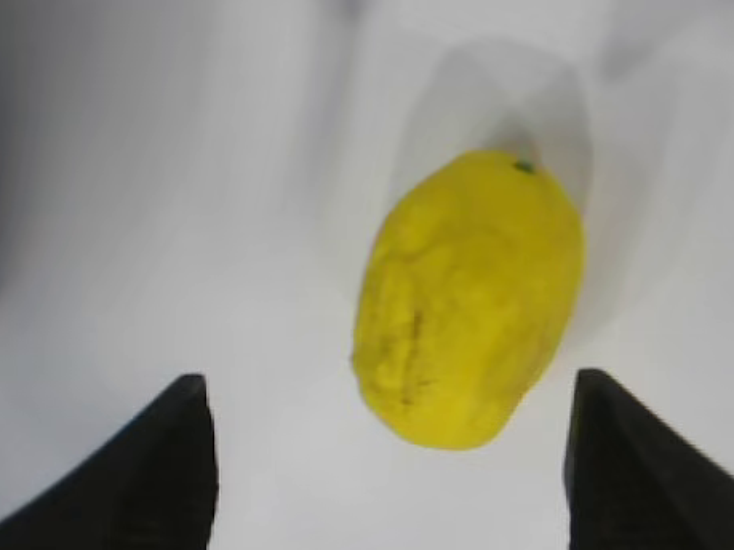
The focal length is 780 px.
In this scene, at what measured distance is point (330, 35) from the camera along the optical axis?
0.672 ft

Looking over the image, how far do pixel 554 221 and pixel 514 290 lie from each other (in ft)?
0.06

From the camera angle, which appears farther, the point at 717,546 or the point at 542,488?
the point at 542,488

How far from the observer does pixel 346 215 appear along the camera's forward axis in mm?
215

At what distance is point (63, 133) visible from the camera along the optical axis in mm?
242

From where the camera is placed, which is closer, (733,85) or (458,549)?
(733,85)

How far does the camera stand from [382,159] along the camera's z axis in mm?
207

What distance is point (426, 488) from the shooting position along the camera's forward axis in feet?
0.75

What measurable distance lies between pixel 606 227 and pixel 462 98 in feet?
0.16

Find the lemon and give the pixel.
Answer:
[469,299]

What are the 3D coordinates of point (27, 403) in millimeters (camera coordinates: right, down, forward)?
(-117, 44, 277)

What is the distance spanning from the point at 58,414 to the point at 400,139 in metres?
0.16

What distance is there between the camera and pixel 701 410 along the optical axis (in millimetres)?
193

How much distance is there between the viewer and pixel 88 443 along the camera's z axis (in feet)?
0.89

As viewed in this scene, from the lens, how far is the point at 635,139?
18.3cm

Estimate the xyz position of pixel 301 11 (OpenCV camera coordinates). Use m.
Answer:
(-0.017, -0.069, 0.206)

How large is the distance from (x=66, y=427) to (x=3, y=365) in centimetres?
3.1
